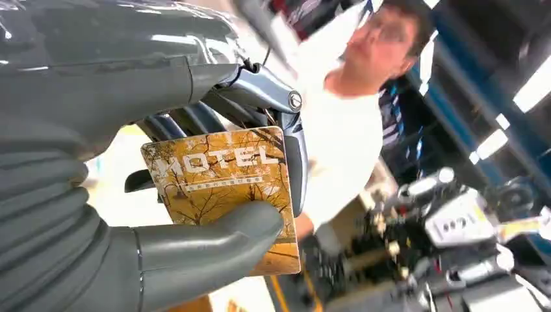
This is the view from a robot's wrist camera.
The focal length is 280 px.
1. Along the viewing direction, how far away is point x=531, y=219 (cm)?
The distance between the lens and point x=531, y=219 is 138.4 cm.
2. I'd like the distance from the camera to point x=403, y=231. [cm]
The depth of point x=403, y=231 is 166.9 cm.
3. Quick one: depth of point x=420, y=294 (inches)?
Point x=420, y=294 is at a depth of 62.1 in.
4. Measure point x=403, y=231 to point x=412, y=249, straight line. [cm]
From point x=403, y=231 to point x=412, y=249 it is 11.1 cm.
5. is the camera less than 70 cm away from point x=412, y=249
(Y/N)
N.
